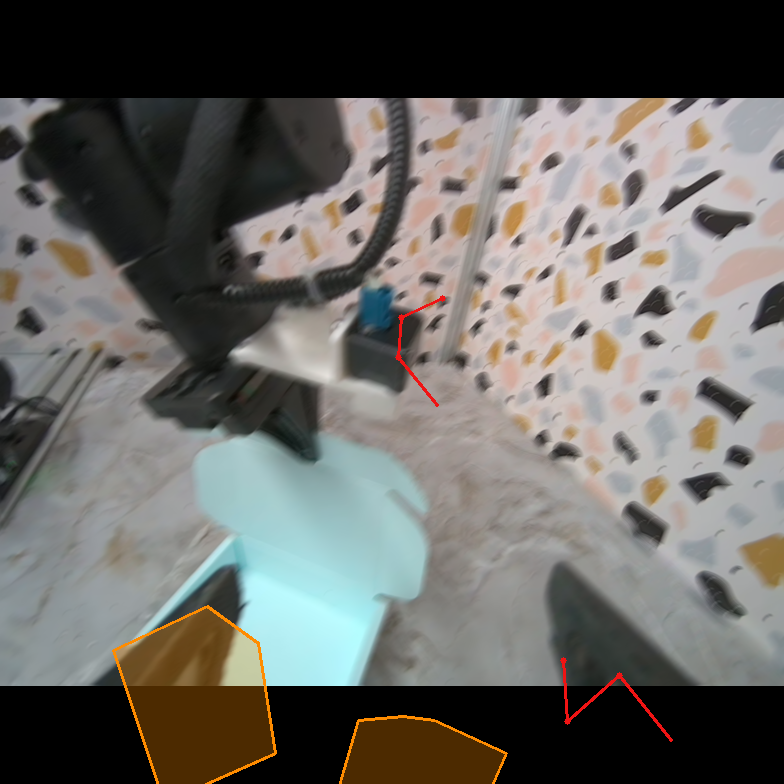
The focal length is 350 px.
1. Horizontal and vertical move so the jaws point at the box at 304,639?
It needs 3.0 inches left and 9.1 inches down.
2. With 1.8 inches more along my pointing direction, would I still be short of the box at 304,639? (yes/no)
Yes.
